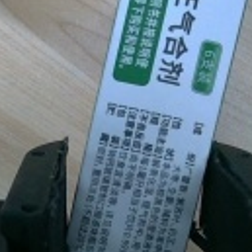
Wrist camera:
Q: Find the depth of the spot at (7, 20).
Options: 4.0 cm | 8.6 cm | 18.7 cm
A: 18.7 cm
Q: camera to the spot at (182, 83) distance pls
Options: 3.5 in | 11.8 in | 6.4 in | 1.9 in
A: 3.5 in
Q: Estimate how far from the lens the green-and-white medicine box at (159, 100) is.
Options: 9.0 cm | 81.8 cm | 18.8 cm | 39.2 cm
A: 9.0 cm
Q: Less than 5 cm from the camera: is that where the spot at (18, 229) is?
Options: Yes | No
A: No
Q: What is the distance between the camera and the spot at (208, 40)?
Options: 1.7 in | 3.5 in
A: 3.5 in
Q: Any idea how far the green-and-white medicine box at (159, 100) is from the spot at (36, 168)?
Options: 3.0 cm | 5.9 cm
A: 3.0 cm
